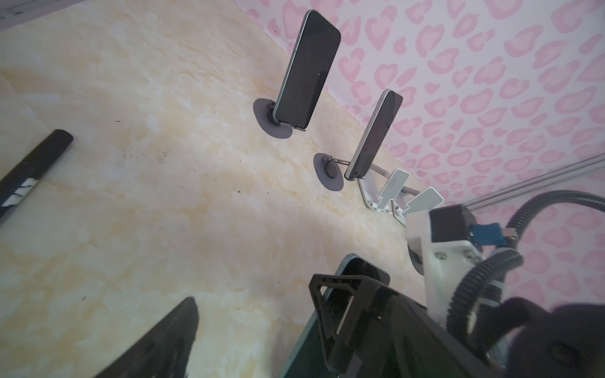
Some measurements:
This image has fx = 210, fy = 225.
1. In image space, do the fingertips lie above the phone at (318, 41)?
no
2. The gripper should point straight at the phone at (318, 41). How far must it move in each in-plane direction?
right: 1.3 in, then up: 5.0 in
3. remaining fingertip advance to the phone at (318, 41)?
11.8 in
